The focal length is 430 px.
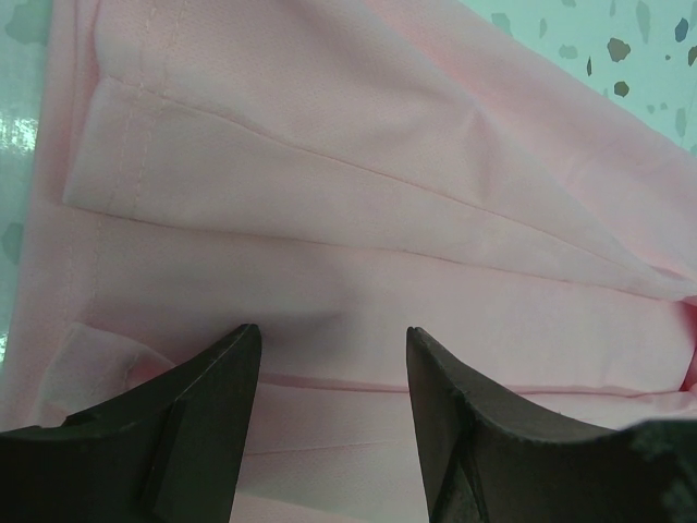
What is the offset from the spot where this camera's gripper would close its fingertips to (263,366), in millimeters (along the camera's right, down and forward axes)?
(-26, 13, 8)

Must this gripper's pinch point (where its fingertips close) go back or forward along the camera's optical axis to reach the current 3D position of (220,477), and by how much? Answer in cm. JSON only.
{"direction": "back", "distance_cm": 4.5}

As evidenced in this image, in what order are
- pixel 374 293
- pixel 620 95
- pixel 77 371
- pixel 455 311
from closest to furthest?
pixel 77 371 → pixel 374 293 → pixel 455 311 → pixel 620 95

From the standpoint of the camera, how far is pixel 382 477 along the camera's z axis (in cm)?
19.0

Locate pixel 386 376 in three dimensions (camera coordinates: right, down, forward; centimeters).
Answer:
(1.3, 4.8, 18.3)

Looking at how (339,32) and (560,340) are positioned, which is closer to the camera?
(339,32)

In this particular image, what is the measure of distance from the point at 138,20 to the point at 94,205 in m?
0.06

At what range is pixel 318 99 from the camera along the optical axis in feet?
0.49

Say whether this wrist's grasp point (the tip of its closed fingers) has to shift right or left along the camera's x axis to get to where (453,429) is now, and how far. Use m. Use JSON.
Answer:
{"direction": "right", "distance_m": 0.027}

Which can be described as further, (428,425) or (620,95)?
(620,95)

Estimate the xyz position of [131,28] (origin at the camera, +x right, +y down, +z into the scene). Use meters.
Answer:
(-0.065, -0.068, 0.121)

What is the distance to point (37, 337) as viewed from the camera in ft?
0.40

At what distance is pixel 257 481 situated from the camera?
16.1 cm

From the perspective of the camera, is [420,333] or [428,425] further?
[420,333]

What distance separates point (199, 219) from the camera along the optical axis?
0.14 metres

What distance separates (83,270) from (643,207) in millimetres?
295

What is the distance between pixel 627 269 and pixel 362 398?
179 mm

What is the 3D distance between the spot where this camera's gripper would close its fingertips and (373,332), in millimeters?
33

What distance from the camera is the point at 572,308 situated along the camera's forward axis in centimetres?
23.7

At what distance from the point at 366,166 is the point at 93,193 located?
0.09 m

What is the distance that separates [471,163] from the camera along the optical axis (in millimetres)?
188

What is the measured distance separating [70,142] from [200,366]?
7.5cm

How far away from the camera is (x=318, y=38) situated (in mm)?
148

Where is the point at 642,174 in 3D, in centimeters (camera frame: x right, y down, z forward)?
(17.4, -5.5, 25.6)

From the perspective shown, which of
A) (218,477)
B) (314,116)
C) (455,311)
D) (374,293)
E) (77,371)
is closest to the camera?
(218,477)

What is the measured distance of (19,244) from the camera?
116mm
